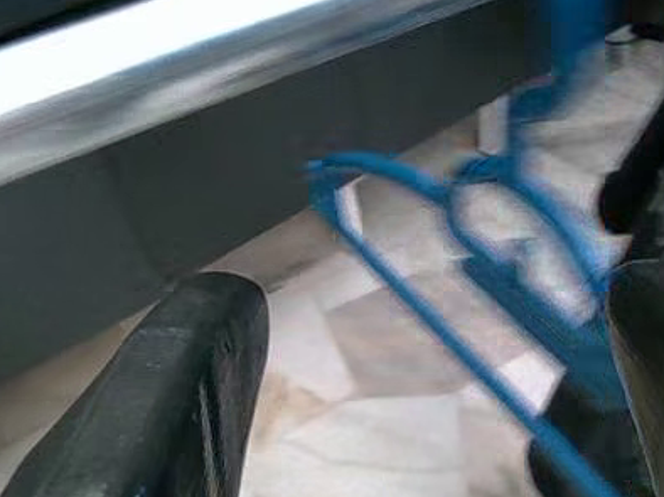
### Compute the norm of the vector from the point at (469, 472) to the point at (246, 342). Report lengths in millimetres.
That's roughly 918 millimetres.

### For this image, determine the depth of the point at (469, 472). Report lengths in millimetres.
I'd estimate 934 millimetres.

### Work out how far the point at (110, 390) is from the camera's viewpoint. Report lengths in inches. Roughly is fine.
Approximately 3 inches.

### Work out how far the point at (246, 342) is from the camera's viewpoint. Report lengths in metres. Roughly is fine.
The camera is 0.09 metres from the point at (246, 342).

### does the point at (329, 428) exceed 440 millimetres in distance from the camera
yes

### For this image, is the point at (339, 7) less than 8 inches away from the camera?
yes

